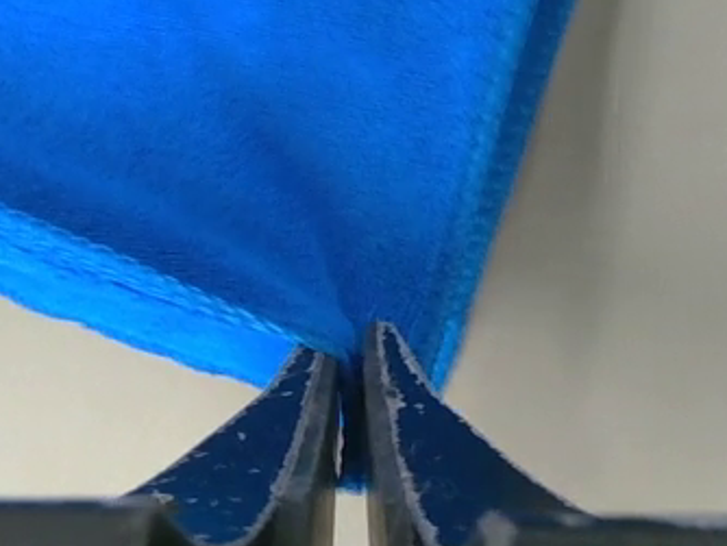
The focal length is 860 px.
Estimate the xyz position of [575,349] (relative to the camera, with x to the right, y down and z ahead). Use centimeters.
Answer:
(4.5, 1.6, 18.3)

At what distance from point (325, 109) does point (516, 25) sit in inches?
1.70

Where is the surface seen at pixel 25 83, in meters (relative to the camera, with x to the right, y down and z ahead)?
(-0.080, -0.045, 0.200)

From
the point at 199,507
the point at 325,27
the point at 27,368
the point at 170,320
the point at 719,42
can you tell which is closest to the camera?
the point at 199,507

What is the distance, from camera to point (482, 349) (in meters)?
0.191

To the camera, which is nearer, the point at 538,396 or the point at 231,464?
the point at 231,464

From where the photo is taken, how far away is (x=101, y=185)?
0.646 feet

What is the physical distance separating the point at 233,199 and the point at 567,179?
0.072m

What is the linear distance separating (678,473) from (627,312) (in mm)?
37

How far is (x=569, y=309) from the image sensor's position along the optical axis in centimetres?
18.1

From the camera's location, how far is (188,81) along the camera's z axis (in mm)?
187

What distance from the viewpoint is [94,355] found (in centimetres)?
23.2

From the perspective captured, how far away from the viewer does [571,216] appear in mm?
175

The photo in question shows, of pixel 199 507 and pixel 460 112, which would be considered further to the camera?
pixel 460 112

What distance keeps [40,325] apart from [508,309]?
130 mm

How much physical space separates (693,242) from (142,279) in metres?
0.119

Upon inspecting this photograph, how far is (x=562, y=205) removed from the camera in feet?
0.573

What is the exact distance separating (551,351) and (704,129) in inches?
2.21

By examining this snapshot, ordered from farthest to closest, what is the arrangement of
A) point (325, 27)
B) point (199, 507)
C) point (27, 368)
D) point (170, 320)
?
1. point (27, 368)
2. point (170, 320)
3. point (325, 27)
4. point (199, 507)

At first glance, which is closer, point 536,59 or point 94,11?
point 536,59

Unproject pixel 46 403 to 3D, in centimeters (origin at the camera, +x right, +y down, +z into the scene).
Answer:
(-8.9, 3.7, 24.3)

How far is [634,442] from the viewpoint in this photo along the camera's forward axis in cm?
18.5

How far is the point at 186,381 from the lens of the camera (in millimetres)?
223
